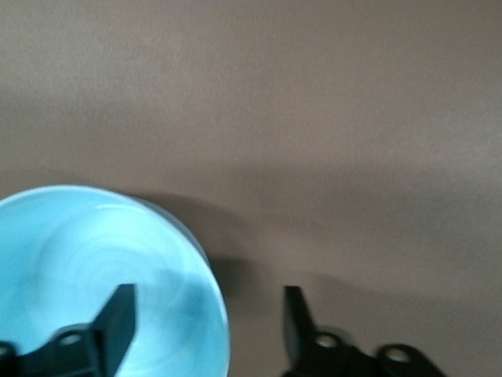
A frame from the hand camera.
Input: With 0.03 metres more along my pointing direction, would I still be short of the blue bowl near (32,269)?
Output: Nope
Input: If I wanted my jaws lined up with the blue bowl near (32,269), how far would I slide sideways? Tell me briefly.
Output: 0.085 metres left.
